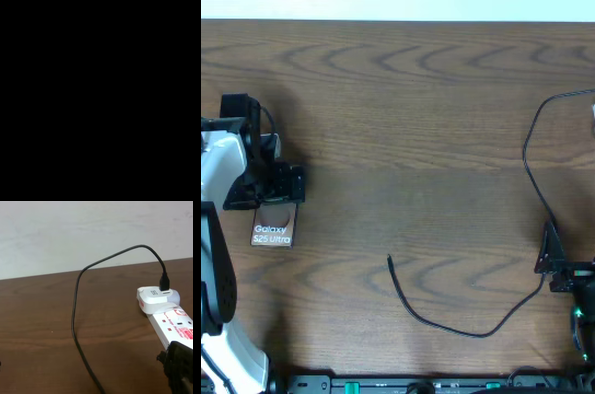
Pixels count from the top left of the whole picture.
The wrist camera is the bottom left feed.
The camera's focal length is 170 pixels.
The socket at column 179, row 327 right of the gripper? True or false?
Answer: True.
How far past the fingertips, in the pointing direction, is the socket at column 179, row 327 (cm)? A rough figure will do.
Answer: Around 18 cm.
